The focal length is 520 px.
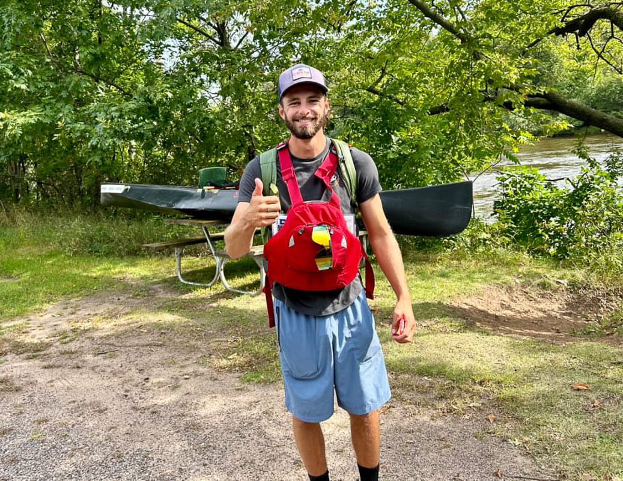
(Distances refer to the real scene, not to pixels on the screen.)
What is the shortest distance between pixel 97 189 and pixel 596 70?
10755 mm

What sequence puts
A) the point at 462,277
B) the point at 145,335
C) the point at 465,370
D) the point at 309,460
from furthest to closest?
the point at 462,277, the point at 145,335, the point at 465,370, the point at 309,460

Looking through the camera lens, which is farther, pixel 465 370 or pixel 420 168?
pixel 420 168

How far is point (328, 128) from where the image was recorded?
27.8ft

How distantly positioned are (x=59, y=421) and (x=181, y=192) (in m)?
4.68

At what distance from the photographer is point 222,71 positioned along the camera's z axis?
28.2 feet

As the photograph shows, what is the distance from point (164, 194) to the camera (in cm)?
756

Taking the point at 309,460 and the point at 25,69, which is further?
the point at 25,69

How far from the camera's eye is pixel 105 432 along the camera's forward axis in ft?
9.94

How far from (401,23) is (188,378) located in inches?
214

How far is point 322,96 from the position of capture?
191cm

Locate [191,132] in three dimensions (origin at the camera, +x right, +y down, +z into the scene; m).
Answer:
(-2.25, -2.02, 9.66)

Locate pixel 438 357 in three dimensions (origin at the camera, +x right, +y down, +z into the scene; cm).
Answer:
(95, 88, 387)

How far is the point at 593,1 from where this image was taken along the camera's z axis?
792 centimetres

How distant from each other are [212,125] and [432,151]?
3.87 meters

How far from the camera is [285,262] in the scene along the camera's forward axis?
5.83ft

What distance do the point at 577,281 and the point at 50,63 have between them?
921 centimetres

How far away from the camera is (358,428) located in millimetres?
1981

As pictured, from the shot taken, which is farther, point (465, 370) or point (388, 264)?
point (465, 370)

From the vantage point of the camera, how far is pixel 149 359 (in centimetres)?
419

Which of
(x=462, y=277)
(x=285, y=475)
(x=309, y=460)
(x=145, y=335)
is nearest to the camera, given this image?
(x=309, y=460)

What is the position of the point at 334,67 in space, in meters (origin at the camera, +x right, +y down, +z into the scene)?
(0.39, -2.88, 8.62)

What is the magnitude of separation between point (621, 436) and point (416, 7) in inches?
231
